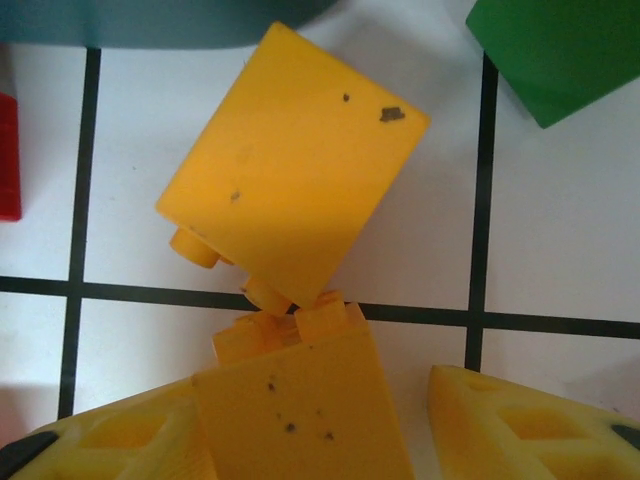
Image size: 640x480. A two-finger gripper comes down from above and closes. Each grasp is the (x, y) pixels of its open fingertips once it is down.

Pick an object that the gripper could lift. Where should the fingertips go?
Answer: [[195, 129], [398, 263]]

